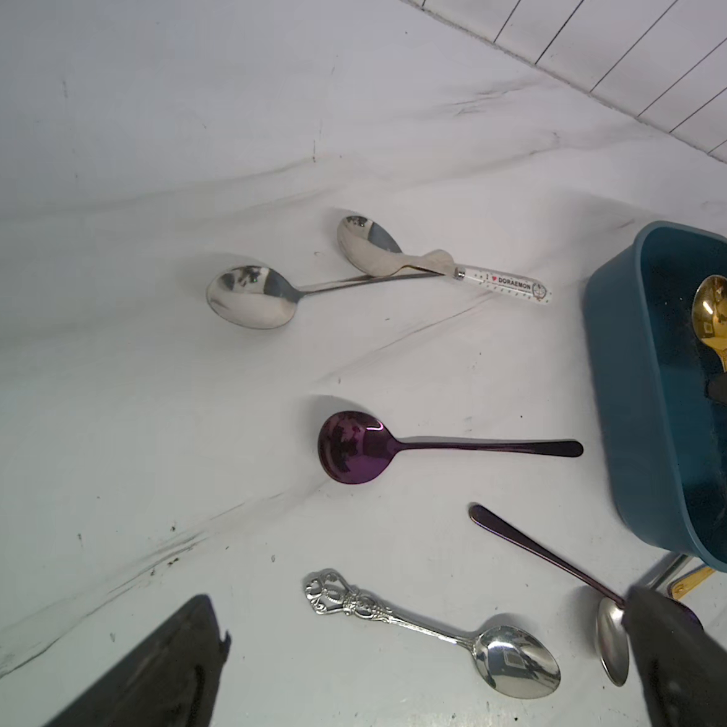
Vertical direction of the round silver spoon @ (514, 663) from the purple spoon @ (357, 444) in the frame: down
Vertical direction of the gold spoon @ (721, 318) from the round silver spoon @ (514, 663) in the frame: up
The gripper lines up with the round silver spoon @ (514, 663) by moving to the right.
